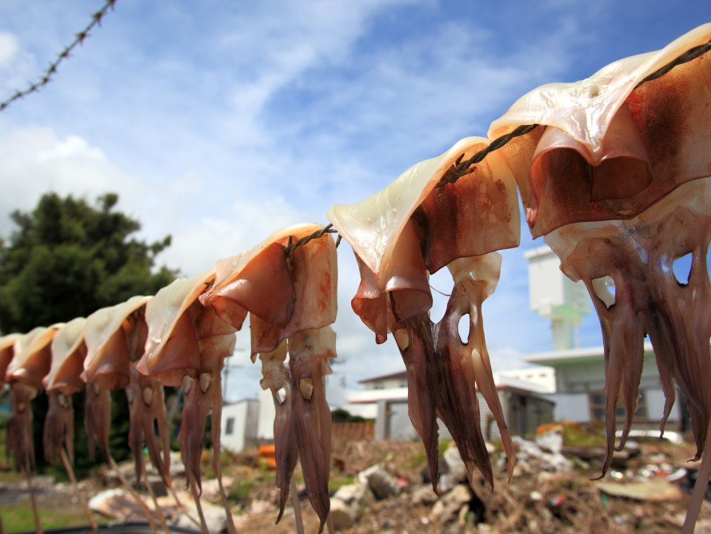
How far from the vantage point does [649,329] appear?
2.49 ft

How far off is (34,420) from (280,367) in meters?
11.5

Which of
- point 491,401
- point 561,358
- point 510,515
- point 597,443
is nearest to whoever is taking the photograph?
point 491,401

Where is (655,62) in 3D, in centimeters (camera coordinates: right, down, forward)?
(41, -28, 70)

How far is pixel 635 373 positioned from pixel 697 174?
1.01 ft

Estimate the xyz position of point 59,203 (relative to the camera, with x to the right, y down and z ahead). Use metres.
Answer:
(-8.06, -1.72, 13.68)

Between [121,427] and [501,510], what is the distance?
7928mm

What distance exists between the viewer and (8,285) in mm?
11608

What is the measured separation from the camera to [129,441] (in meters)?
1.78

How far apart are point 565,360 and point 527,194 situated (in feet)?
48.4

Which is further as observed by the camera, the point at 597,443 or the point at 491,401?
the point at 597,443

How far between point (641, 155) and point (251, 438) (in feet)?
61.7

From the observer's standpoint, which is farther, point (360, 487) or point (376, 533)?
point (360, 487)

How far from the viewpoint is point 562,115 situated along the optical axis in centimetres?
74

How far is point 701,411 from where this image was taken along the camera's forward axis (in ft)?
2.30

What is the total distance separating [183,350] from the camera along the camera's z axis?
1478mm

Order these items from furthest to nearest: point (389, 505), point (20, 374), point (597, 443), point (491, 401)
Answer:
point (597, 443)
point (389, 505)
point (20, 374)
point (491, 401)

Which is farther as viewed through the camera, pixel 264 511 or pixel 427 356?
pixel 264 511

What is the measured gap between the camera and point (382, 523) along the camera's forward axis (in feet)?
22.2

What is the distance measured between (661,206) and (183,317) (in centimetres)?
125

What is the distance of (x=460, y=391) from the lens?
944 millimetres

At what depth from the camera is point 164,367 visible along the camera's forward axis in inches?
56.5

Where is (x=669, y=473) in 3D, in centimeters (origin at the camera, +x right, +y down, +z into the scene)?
(420, 277, 683)
